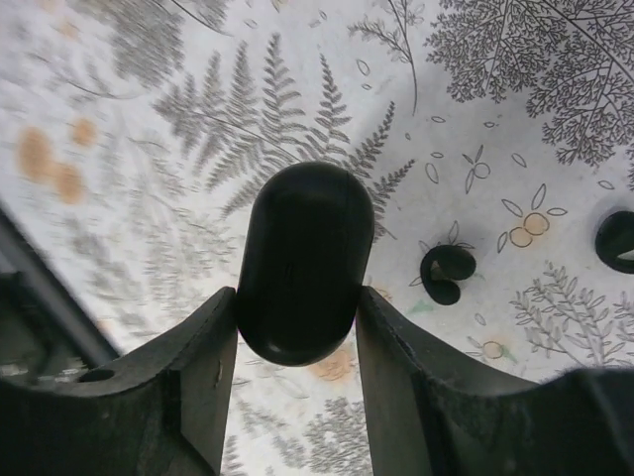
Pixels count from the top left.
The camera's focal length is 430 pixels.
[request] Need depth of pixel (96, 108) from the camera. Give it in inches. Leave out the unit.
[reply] 10.8
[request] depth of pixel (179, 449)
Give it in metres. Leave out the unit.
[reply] 0.074
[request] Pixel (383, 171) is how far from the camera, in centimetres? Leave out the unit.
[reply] 20.5
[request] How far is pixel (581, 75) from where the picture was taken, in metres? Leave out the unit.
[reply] 0.171
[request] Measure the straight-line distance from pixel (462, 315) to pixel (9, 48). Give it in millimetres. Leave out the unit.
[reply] 354
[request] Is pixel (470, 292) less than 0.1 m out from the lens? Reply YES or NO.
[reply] NO
